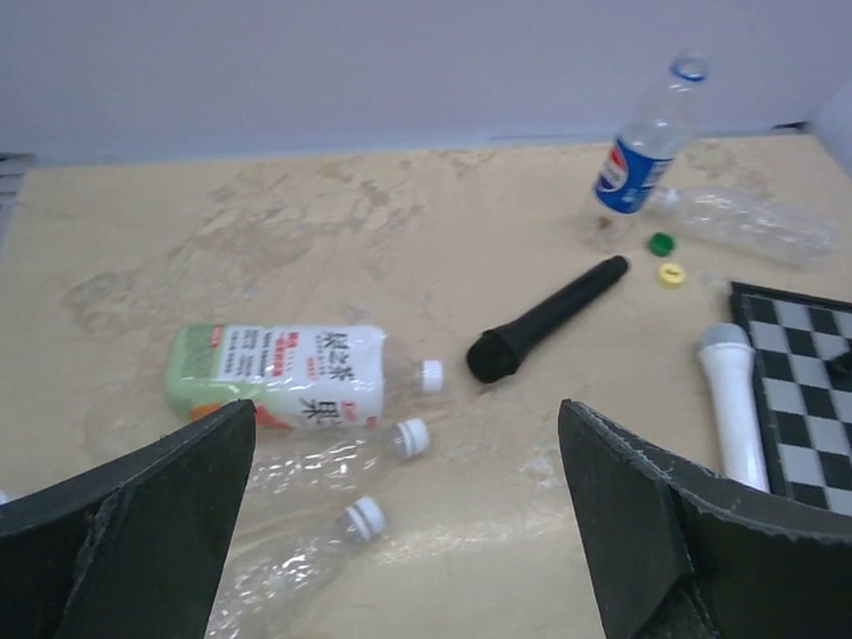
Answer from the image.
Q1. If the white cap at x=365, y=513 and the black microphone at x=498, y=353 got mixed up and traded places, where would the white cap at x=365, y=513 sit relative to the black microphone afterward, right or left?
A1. Right.

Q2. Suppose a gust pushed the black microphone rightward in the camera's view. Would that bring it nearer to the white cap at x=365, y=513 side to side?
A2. No.

